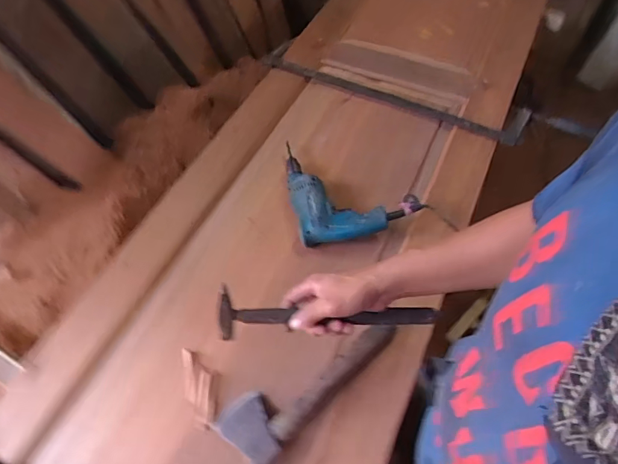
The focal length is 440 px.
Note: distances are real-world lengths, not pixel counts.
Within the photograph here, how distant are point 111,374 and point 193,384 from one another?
0.151 metres

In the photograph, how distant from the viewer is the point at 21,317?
2.822 ft

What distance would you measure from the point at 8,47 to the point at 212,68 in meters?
0.743

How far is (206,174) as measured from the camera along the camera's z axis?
36.32 inches

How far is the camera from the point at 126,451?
0.675m

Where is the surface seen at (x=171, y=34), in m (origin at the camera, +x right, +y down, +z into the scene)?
(-0.462, -0.662, 1.463)

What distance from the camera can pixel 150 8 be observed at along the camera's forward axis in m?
1.371

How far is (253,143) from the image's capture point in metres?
1.012

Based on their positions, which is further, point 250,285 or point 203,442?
point 250,285

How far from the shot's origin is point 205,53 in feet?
5.153

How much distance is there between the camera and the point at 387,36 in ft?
4.094

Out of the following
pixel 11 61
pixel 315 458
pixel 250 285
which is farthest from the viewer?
pixel 11 61

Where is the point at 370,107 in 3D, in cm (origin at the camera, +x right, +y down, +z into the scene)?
(14.9, -30.1, 105.3)

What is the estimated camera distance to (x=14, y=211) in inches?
39.72

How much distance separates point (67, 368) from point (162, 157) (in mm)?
578

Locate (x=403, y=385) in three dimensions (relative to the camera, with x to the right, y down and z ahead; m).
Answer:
(0.150, 0.243, 0.691)

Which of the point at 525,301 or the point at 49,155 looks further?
the point at 49,155

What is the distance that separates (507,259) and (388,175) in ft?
1.580

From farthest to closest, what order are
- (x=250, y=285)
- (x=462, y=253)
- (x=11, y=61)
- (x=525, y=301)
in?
(x=11, y=61) → (x=250, y=285) → (x=462, y=253) → (x=525, y=301)

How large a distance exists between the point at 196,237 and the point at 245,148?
24.8 centimetres

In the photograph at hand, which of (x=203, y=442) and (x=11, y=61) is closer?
(x=203, y=442)

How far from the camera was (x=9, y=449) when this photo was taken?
0.656 m

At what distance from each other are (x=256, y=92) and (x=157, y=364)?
66.3cm
